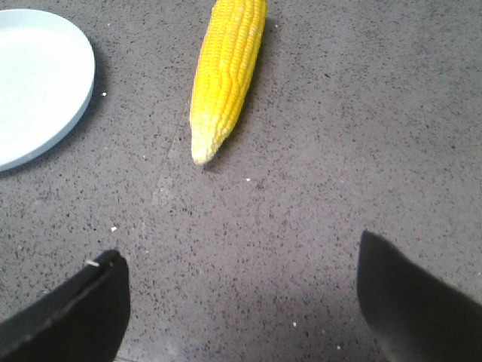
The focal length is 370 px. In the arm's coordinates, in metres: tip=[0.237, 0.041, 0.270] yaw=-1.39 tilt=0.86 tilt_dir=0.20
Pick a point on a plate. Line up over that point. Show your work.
Plate: at (47, 63)
Going straight down, the gripper lands at: (254, 331)
Offset right in the image ≈ -0.190 m
Offset up in the image ≈ 0.239 m
Image right, in the arm's axes = (cos(yaw), sin(yaw)) = (cos(-1.39), sin(-1.39)) = (0.180, -0.984)
Image up, in the arm's axes = (-sin(yaw), cos(yaw)) = (0.984, 0.180)
Move = offset right × image right + offset up × image up = -0.190 × (0.180, -0.984) + 0.239 × (0.984, 0.180) = (0.201, 0.230) m
Target = tip + move = (0.237, 0.041) + (0.201, 0.230) = (0.438, 0.271) m
Length of the move = √(0.201² + 0.230²) = 0.305 m
Lined up to begin with (within 0.02 m)? 0.305 ≥ 0.02, so no
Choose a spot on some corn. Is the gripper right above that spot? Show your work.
Corn: at (231, 41)
Going straight down, the gripper lands at: (254, 331)
Offset right in the image ≈ -0.011 m
Offset up in the image ≈ 0.223 m
Image right, in the arm's axes = (cos(yaw), sin(yaw)) = (cos(-1.39), sin(-1.39)) = (0.180, -0.984)
Image up, in the arm's axes = (-sin(yaw), cos(yaw)) = (0.984, 0.180)
Move = offset right × image right + offset up × image up = -0.011 × (0.180, -0.984) + 0.223 × (0.984, 0.180) = (0.217, 0.051) m
Target = tip + move = (0.237, 0.041) + (0.217, 0.051) = (0.454, 0.092) m
Length of the move = √(0.217² + 0.051²) = 0.223 m
Lined up (within 0.02 m)? 0.223 ≥ 0.02, so no
